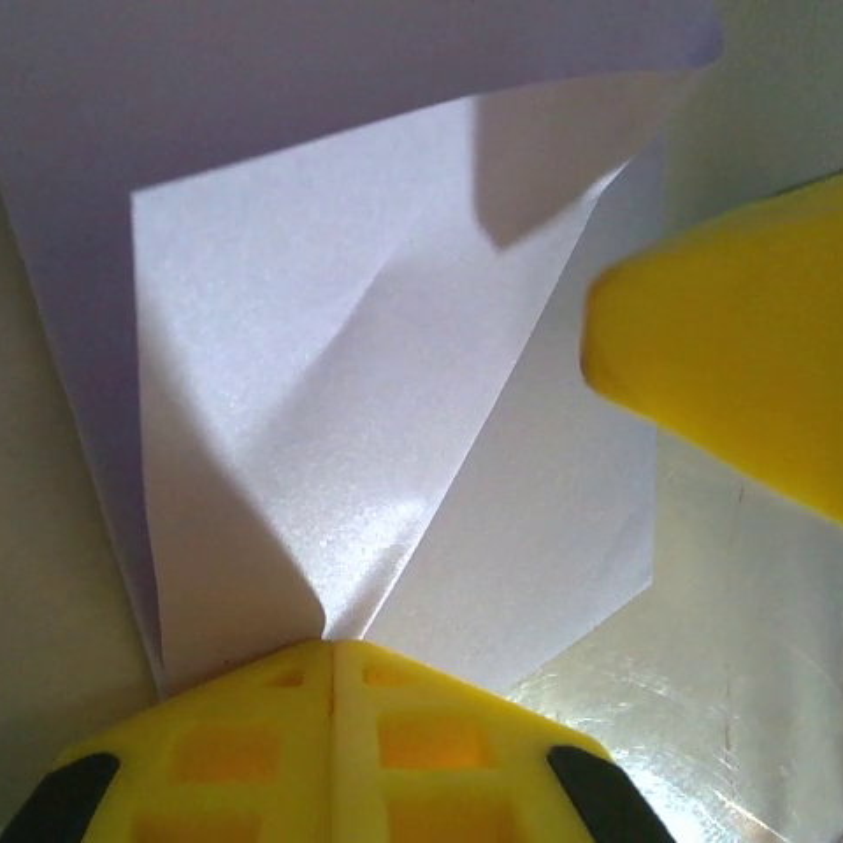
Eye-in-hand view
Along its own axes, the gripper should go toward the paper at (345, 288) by 1 mm to the right and 50 mm up.
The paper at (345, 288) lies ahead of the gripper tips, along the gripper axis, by 13 mm.
